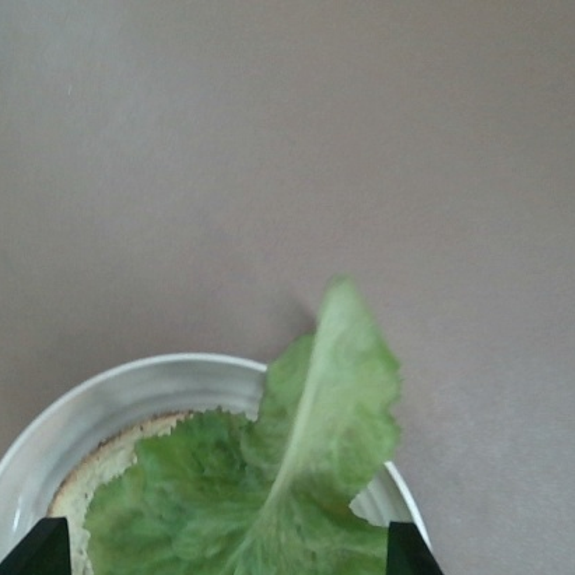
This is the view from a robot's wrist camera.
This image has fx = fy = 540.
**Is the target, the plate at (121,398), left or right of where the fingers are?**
From what I can see, left.

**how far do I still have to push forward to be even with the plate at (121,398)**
The plate at (121,398) is 7.9 cm ahead.

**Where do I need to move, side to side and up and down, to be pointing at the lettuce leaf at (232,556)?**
0.2 cm left and 2.0 cm down in the gripper's own frame.

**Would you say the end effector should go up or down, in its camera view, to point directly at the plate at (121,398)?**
Go up to aim at the plate at (121,398).

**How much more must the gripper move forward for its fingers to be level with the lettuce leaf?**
Still 2.4 cm.

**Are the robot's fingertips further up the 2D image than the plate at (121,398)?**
No.

